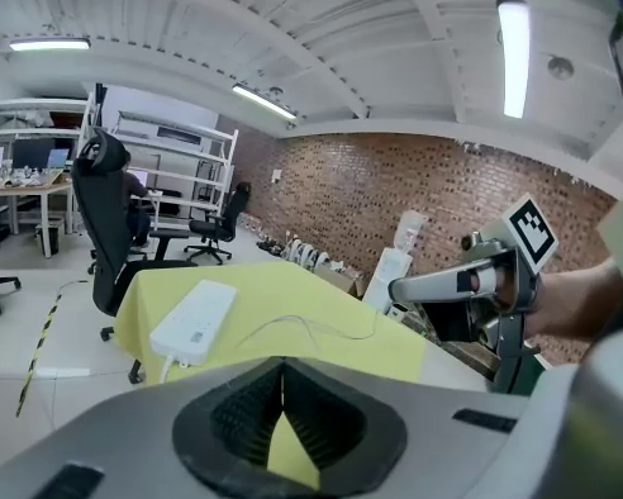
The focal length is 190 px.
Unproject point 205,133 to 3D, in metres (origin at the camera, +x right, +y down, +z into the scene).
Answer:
(-1.667, -1.968, 2.613)

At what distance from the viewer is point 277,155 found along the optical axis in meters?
4.144

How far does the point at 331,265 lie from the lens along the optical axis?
283.8 centimetres

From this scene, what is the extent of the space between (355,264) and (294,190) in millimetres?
1929

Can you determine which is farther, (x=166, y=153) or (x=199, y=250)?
(x=166, y=153)

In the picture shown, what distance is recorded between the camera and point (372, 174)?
2.743m

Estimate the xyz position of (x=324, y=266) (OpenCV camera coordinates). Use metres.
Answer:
(0.189, 0.238, 2.689)

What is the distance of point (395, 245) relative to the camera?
2.299 meters

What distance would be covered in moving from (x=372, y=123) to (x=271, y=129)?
2165mm

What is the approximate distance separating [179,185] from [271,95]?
2.643m

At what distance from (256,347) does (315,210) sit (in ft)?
10.588

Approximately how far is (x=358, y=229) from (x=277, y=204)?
1.994 m

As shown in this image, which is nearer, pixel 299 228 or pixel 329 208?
pixel 329 208

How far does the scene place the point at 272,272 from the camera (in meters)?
0.654

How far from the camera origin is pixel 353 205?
293.4 centimetres

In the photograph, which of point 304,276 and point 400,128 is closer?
point 304,276

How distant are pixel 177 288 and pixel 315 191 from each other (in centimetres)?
327.1

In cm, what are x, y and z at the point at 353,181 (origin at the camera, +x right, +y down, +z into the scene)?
(67.0, -105.0, 293.5)

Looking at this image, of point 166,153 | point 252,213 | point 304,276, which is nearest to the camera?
point 304,276

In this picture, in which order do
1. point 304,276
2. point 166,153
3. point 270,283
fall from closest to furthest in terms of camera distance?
1. point 270,283
2. point 304,276
3. point 166,153

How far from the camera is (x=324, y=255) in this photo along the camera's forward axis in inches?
118.10

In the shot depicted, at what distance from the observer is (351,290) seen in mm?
2425

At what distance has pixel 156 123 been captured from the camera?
7.042 feet
